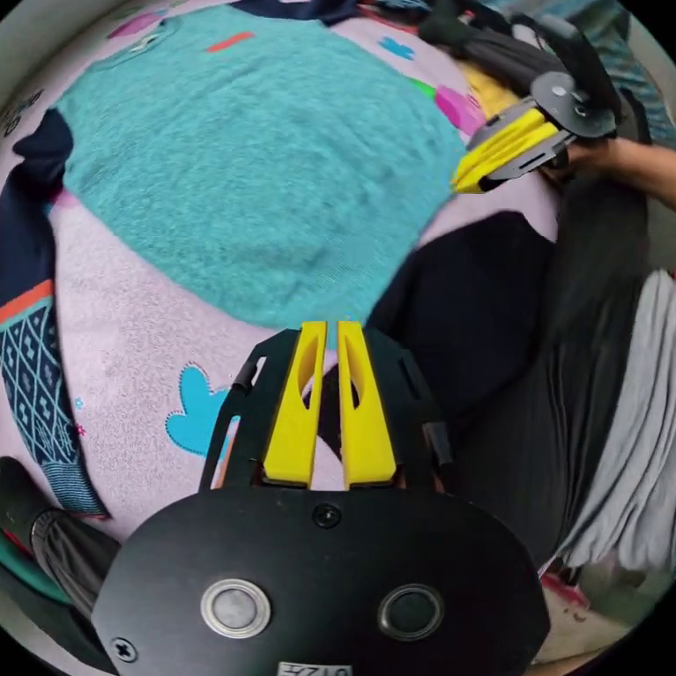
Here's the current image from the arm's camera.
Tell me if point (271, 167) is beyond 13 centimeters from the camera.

yes

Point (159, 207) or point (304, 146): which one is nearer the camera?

point (159, 207)

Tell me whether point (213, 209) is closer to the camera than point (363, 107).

yes

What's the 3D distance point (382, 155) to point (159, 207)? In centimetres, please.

26.0

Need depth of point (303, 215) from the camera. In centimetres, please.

23.0

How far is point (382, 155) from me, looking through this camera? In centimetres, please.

25.0

